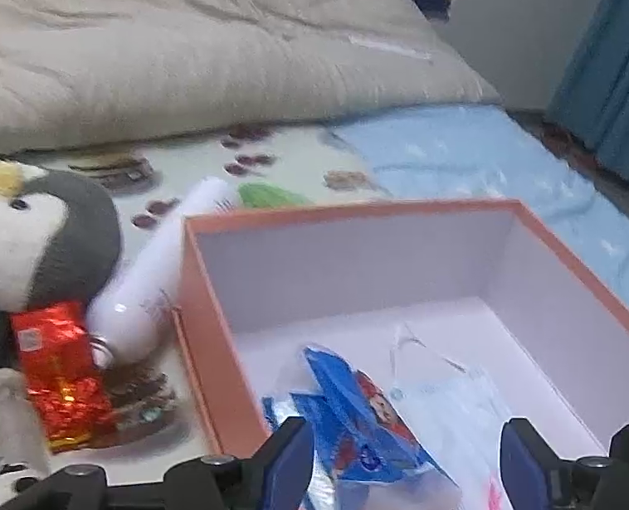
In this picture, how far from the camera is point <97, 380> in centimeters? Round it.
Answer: 42 centimetres
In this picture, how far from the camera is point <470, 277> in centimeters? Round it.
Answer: 58 centimetres
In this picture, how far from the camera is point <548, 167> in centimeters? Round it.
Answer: 90 centimetres
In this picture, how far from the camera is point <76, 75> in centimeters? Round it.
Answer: 64 centimetres
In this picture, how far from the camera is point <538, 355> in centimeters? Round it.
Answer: 54 centimetres
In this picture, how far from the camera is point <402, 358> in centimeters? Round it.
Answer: 52 centimetres
